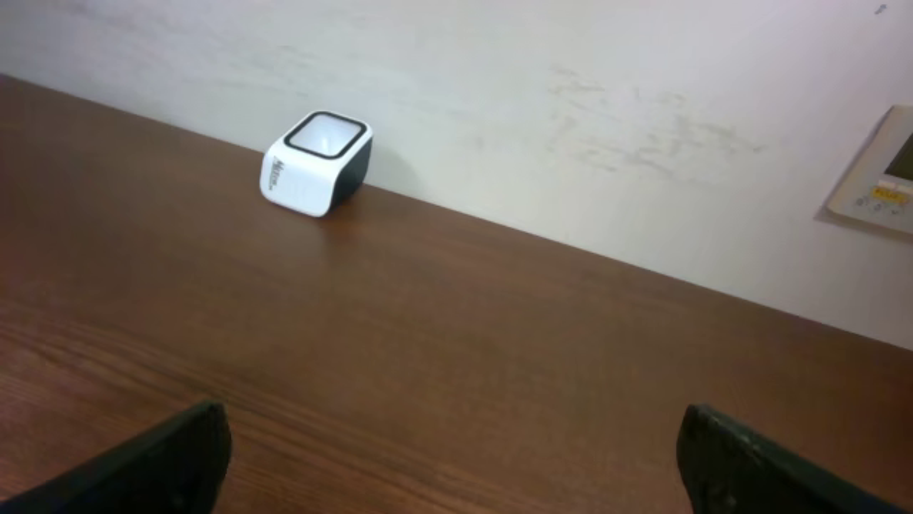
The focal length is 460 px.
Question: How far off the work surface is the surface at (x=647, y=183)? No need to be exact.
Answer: 0.11 m

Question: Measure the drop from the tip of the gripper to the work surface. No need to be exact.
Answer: 0.17 m

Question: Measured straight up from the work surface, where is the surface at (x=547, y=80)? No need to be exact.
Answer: 0.19 m

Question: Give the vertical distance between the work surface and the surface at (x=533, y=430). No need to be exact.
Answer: 0.00 m

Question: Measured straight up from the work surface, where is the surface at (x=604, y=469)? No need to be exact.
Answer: 0.00 m

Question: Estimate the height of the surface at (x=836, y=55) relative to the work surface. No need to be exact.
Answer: 0.29 m

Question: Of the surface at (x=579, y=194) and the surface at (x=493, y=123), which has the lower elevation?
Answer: the surface at (x=579, y=194)

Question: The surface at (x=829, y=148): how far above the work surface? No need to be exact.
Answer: 0.21 m

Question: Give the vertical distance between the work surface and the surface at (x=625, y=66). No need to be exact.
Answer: 0.23 m

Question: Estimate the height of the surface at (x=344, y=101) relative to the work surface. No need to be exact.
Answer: 0.10 m

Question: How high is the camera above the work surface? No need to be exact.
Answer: 0.25 m

